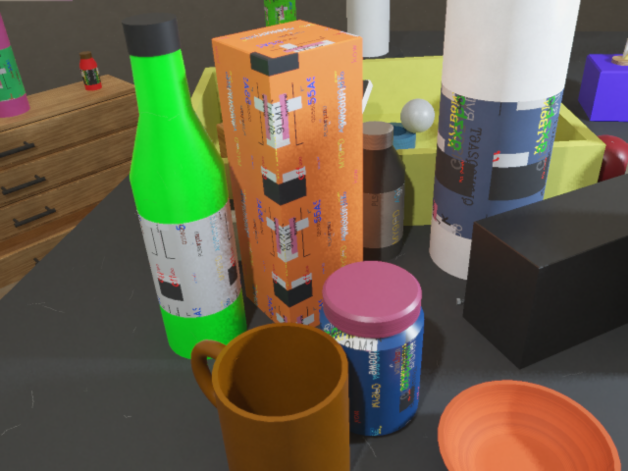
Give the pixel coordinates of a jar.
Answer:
(377, 341)

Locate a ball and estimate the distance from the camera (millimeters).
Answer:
(417, 116), 676 millimeters

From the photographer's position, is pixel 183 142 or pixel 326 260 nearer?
pixel 183 142

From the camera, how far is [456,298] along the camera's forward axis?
1.530 ft

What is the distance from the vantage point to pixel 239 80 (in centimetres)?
36.5

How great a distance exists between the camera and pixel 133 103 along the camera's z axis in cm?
158.1

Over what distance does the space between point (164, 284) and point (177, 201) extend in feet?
0.223

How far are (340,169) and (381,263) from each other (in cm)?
7.9

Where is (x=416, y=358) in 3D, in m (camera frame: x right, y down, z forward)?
(0.059, 0.071, 0.341)

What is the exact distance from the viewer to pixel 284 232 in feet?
1.285

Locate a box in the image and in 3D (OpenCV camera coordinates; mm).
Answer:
(293,160), at (-13, -47, 371)

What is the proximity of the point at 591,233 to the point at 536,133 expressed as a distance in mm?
82

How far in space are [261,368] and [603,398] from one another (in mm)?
222

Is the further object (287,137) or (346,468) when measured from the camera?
(287,137)

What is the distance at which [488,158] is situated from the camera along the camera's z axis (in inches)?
17.00

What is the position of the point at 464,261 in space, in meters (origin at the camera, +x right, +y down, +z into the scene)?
(0.124, 0.021, 0.486)

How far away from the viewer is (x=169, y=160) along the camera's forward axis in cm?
35.0

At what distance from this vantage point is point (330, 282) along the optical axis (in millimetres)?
341

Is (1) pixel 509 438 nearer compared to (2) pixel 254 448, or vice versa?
(2) pixel 254 448

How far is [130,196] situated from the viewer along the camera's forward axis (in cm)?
64.6

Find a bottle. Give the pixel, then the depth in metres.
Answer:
(181, 194), 0.356 metres
